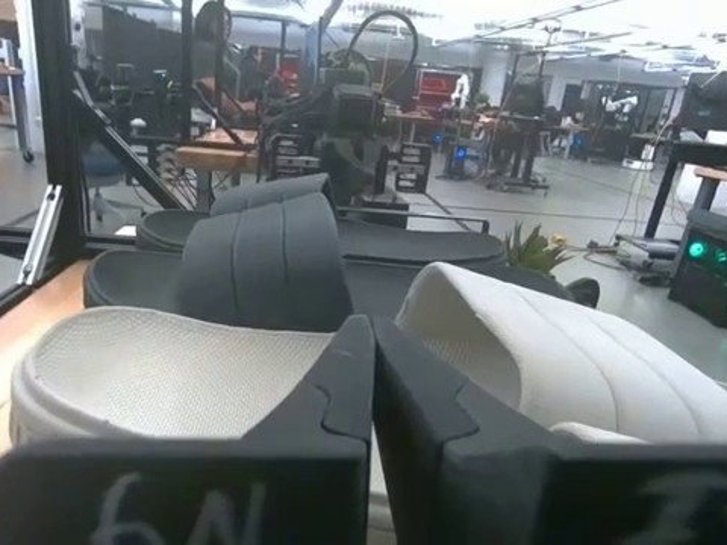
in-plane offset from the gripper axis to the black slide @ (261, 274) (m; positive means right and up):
-0.040, -0.029
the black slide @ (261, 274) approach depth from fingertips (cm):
12.2
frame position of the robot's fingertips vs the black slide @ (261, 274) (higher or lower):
lower
